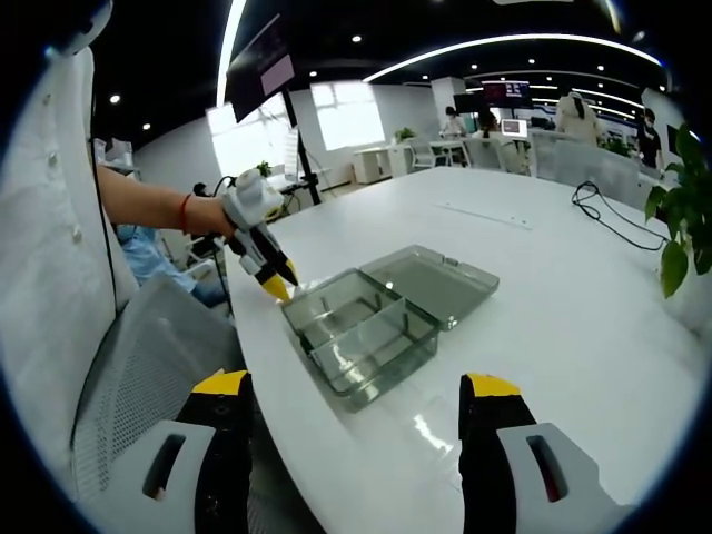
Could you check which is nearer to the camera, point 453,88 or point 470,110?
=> Point 470,110
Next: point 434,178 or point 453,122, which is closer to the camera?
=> Point 434,178
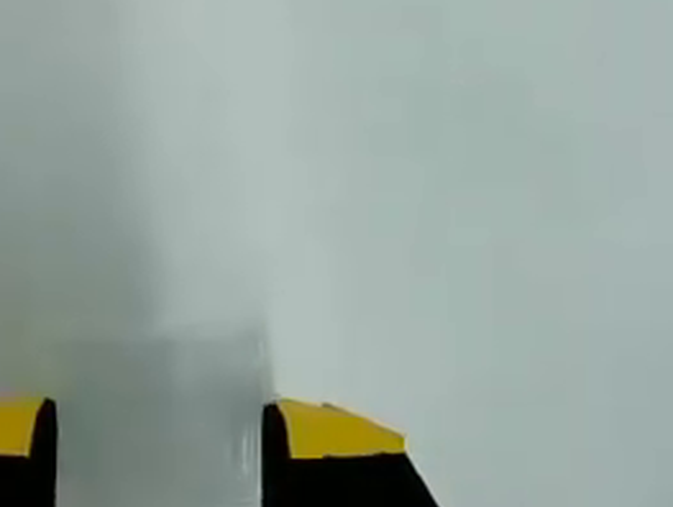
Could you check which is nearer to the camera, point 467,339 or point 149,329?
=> Point 149,329
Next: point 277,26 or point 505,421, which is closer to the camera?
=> Point 277,26
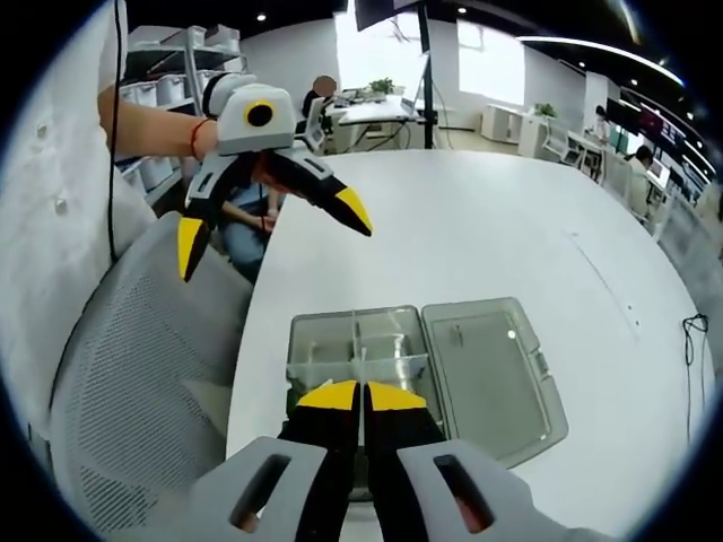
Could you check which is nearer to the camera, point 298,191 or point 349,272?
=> Point 298,191
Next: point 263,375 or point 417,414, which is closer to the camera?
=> Point 417,414
